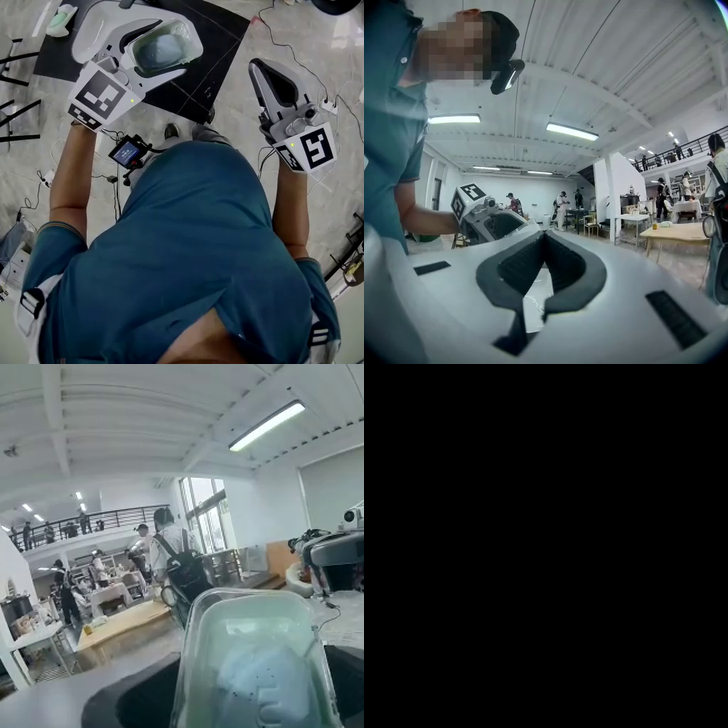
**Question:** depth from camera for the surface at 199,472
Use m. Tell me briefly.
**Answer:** Somewhere near 3.14 m.

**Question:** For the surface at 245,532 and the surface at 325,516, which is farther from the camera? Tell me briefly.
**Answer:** Farther: the surface at 245,532

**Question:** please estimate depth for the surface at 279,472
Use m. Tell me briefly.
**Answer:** 3.15 m from the camera.

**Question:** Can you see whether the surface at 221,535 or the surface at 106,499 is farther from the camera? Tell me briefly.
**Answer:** The surface at 106,499 is further away.

